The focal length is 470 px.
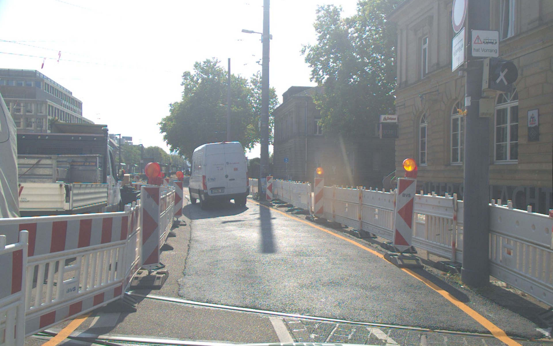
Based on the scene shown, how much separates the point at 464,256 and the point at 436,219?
1.24 m

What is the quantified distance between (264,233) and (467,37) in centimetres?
630

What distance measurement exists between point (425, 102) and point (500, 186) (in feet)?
25.8

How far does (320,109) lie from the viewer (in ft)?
179

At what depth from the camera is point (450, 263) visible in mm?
7004

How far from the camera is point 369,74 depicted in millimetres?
43070

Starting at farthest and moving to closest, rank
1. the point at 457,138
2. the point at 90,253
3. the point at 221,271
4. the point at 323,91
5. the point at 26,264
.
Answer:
the point at 323,91 > the point at 457,138 > the point at 221,271 > the point at 90,253 > the point at 26,264

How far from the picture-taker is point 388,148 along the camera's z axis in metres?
56.1

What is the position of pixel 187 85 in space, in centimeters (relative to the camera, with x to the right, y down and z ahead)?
(-1465, -1267, 7313)

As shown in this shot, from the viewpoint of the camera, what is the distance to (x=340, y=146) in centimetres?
5507

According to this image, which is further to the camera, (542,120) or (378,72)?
(378,72)

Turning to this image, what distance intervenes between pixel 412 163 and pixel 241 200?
34.7 ft

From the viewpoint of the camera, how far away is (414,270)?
698 centimetres

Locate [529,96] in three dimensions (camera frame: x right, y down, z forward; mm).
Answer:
(8432, -2392, 15808)

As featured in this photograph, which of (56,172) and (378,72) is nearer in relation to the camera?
(56,172)

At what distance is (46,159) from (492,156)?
15511 mm

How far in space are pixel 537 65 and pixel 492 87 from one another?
8.05 ft

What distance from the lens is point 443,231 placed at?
7.57m

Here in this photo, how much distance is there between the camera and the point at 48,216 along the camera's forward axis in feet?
23.6

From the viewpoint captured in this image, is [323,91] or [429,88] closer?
[429,88]

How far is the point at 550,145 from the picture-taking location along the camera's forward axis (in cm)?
1478

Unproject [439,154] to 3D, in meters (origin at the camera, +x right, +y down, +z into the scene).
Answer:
(7.33, -0.71, 21.46)

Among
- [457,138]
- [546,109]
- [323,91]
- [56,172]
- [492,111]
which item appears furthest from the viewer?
[323,91]
